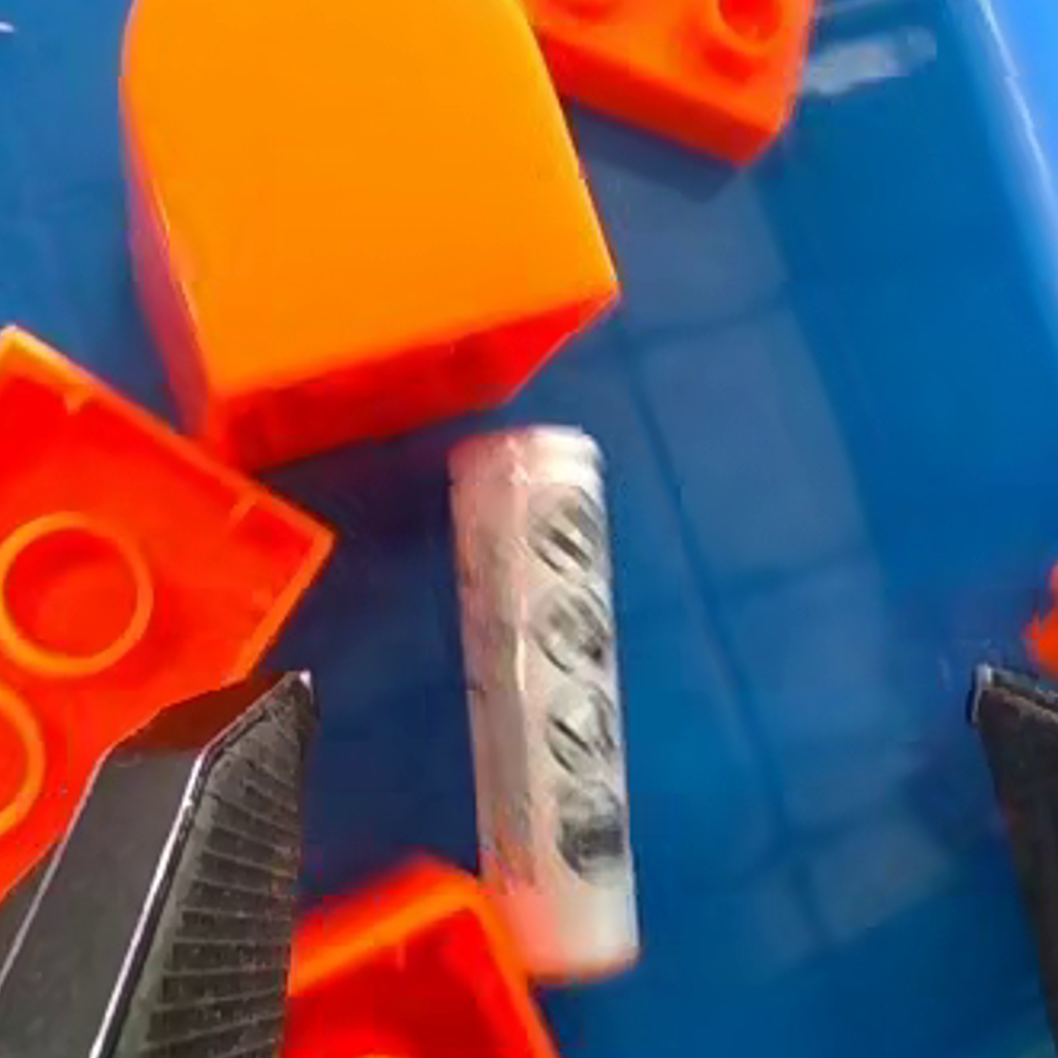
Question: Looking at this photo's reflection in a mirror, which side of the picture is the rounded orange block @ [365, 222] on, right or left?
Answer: right

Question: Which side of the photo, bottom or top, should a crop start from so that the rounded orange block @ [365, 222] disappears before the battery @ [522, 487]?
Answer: top

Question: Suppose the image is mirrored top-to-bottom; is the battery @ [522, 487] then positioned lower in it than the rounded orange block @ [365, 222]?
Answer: no

